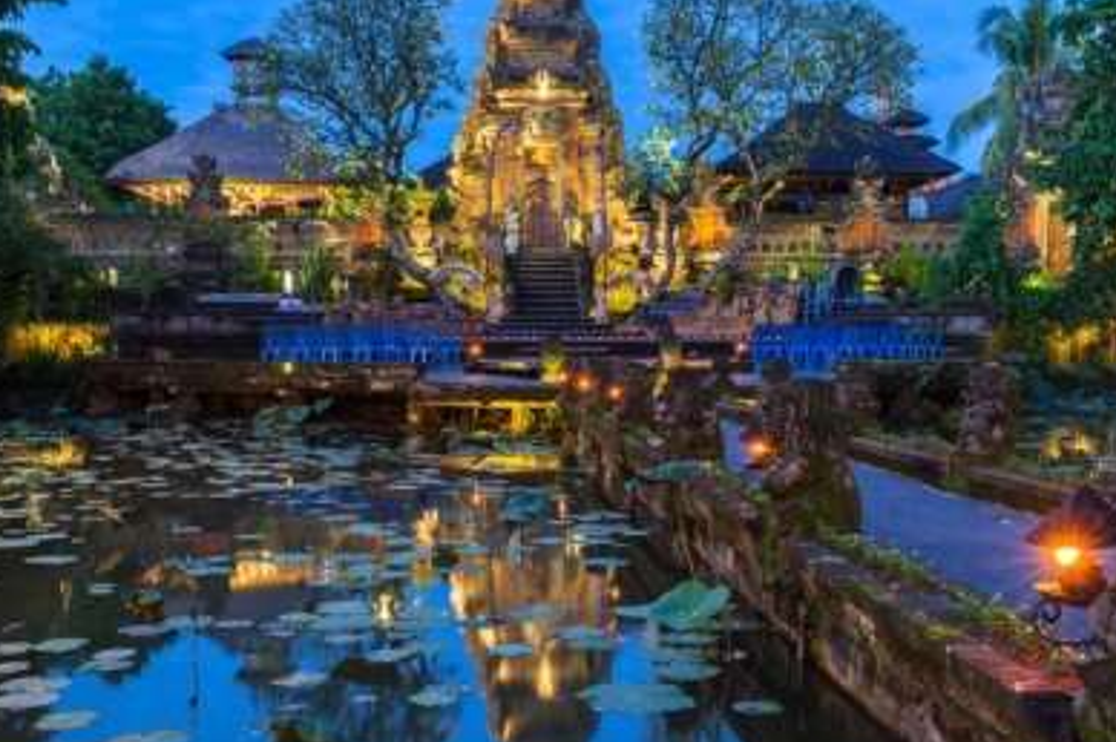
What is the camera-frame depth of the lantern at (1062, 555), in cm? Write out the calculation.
Edge pixels: (1079, 492), (1078, 605)
Actual size across the view ≈ 27.1 cm
Size in the image = √((1079 - 1078)² + (605 - 492)²) = 113 px
Focal length ≈ 1180 px
Depth = focal length · actual size / size in the image = 1180 · 27.1 / 113 = 283.0 cm
